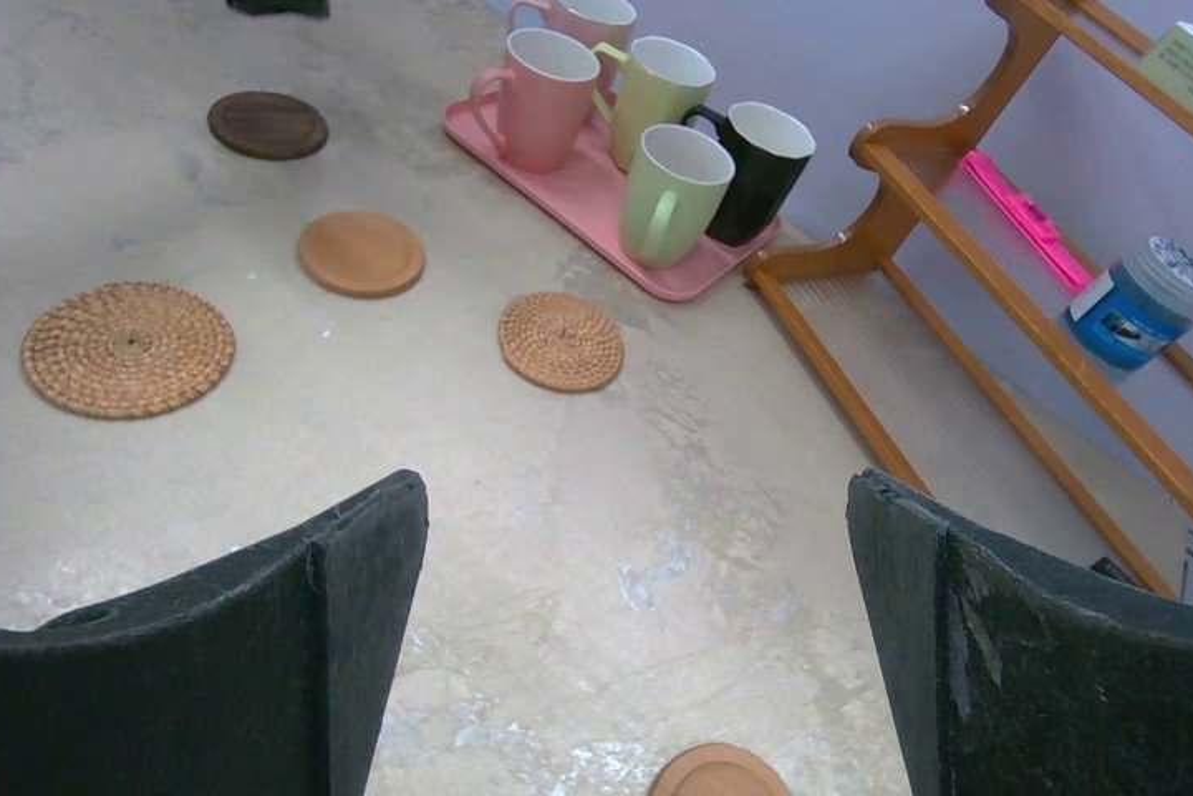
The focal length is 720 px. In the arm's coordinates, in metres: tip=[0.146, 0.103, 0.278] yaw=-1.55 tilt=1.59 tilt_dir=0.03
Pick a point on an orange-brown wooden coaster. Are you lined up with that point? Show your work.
Orange-brown wooden coaster: pixel (726, 763)
Going straight down, the gripper lands at: (485, 789)
Gap right in the image: about 0.128 m
Gap up in the image: about 0.021 m
Image right, in the arm's axes = (cos(yaw), sin(yaw)) = (cos(-1.55), sin(-1.55)) = (0.021, -1.000)
Image up, in the arm's axes = (-sin(yaw), cos(yaw)) = (1.000, 0.021)
Move = gap right * image right + gap up * image up = 0.128 * (0.021, -1.000) + 0.021 * (1.000, 0.021) = (0.024, -0.128) m
New position = tip + move = (0.146, 0.103) + (0.024, -0.128) = (0.170, -0.025) m
Distance to move = sqrt(0.024^2 + (-0.128)^2) = 0.130 m
Lined up (within 0.02 m)? 0.130 >= 0.02, so no
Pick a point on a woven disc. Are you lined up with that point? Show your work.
Woven disc: pixel (131, 347)
Going straight down, the gripper lands at: (485, 789)
Gap right in the image: about -0.249 m
Gap up in the image: about 0.225 m
Image right, in the arm's axes = (cos(yaw), sin(yaw)) = (cos(-1.55), sin(-1.55)) = (0.021, -1.000)
Image up, in the arm's axes = (-sin(yaw), cos(yaw)) = (1.000, 0.021)
Move = gap right * image right + gap up * image up = -0.249 * (0.021, -1.000) + 0.225 * (1.000, 0.021) = (0.220, 0.254) m
New position = tip + move = (0.146, 0.103) + (0.220, 0.254) = (0.366, 0.357) m
Distance to move = sqrt(0.220^2 + 0.254^2) = 0.336 m
Lined up (within 0.02 m)? 0.336 >= 0.02, so no
